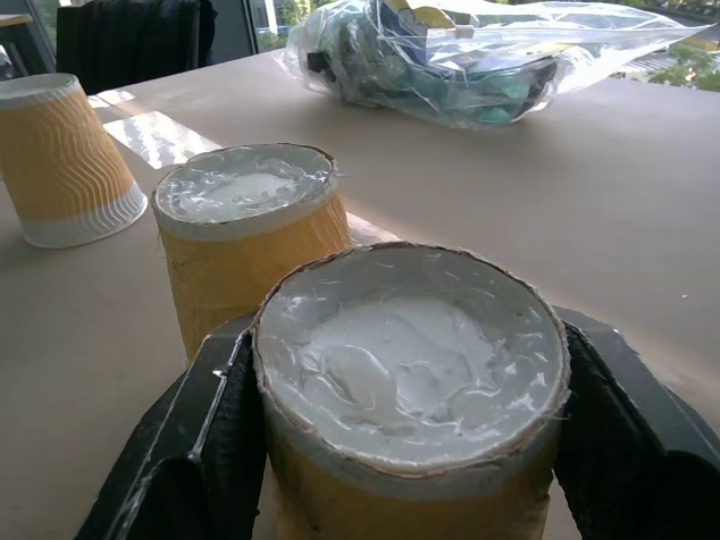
Q1. which one is more distant the table located at (633, 226) or the upside-down paper cup located at (408, 372)
A1. table

Q2. which one is more distant the point at (433, 82) or the point at (298, 28)
A2. point at (298, 28)

Q3. which one is more distant the point at (99, 125) or the point at (563, 370)
A3. point at (99, 125)

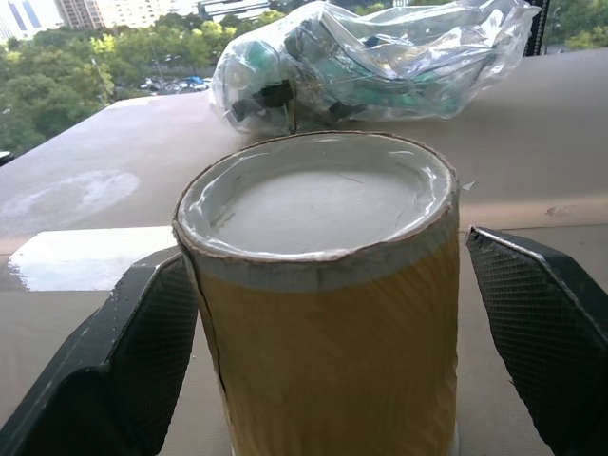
Q4. which one is more distant the point at (356, 400) or the point at (335, 21)
A4. point at (335, 21)

Q5. which one is more distant the point at (450, 27) or the point at (93, 332)
A5. point at (450, 27)

Q6. which one is more distant the point at (120, 147) or the point at (361, 77)
A6. point at (120, 147)

